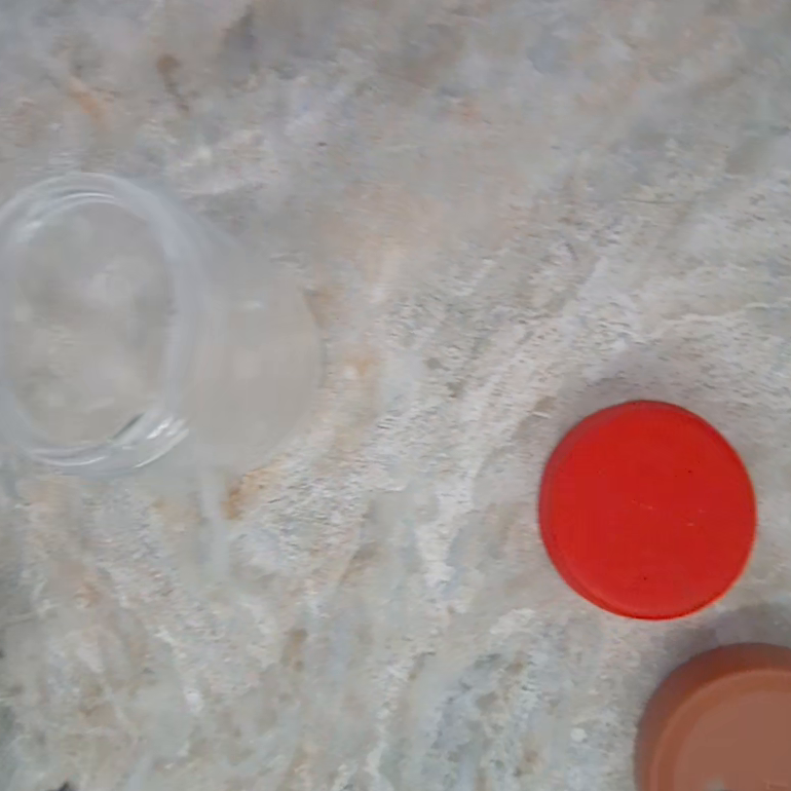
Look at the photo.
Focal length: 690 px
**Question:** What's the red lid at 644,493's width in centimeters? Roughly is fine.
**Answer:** 7 cm.

